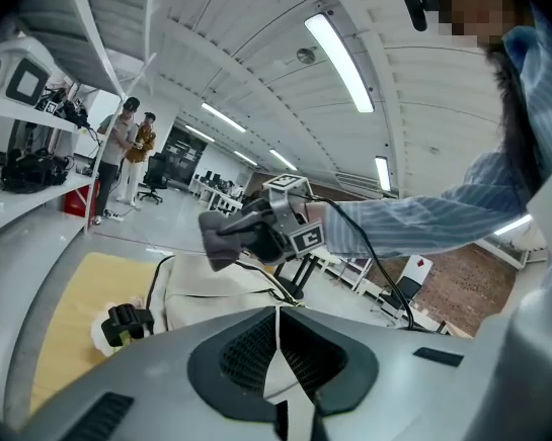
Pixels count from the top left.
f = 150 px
**How far does point (x=179, y=106) lie from the point of view of this shot (cm)? Just the number.**
388

**Tell me if point (x=298, y=151) is beyond 1000cm from the camera. Write 1 for yes and 0 for no.**
0

**depth of point (x=224, y=293)
Measure in cm. Just the number.**
25

**In this image, is point (x=394, y=129) over 90cm away from the camera? Write 1 for yes and 0 for no.**
1

**Farther one, point (x=373, y=154) or point (x=338, y=287)?**
point (x=338, y=287)

**Say the depth of point (x=148, y=185). Measure in cm. Just the number.**
306

